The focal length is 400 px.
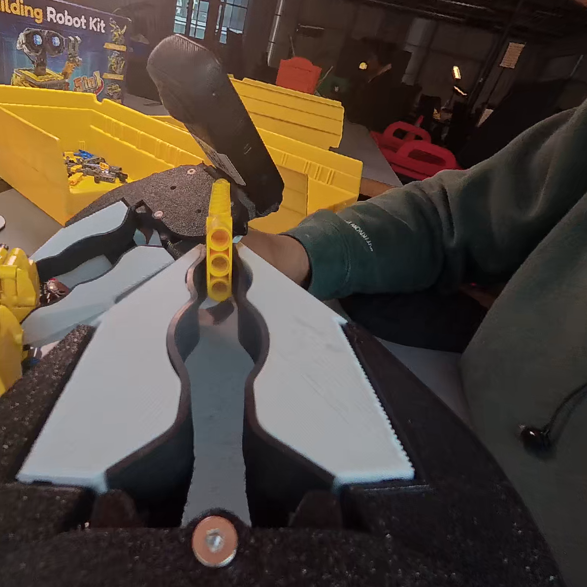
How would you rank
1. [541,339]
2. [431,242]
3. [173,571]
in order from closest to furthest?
1. [173,571]
2. [541,339]
3. [431,242]

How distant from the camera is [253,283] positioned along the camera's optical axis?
0.367 feet

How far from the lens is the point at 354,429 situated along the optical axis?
0.075m

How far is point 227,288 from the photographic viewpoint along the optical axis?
12.6cm

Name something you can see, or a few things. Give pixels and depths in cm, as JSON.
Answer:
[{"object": "kit box", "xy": [50, 48], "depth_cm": 55.7}]

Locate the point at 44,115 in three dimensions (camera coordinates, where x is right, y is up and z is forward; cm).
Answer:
(-39.4, 28.1, 56.5)

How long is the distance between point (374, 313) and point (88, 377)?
14.32 inches

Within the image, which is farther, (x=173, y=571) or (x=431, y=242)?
(x=431, y=242)

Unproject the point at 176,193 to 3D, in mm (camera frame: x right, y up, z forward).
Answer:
(-76, 64, 244)

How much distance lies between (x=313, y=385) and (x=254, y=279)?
4.2 centimetres

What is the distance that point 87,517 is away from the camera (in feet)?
0.183

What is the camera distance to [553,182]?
37.1cm

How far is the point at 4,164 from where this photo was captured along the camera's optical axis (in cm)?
45.4

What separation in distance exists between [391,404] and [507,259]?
37.8 centimetres

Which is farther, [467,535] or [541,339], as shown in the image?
[541,339]

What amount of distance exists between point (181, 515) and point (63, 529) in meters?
0.170

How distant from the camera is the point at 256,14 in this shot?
4850mm

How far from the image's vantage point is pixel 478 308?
498mm
